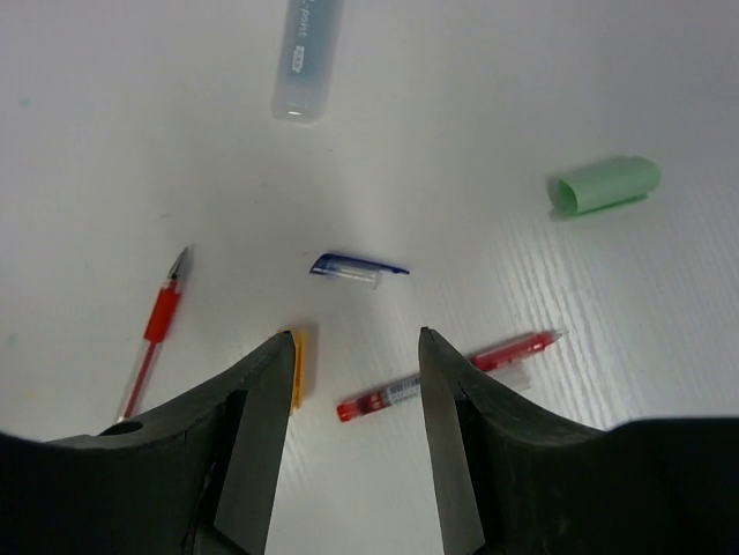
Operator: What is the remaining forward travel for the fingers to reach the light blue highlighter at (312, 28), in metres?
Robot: 0.159 m
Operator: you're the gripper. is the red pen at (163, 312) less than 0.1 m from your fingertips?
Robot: nope
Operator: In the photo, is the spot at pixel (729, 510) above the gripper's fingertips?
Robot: nope
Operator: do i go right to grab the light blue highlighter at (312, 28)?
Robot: nope
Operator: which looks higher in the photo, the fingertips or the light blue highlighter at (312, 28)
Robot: the light blue highlighter at (312, 28)
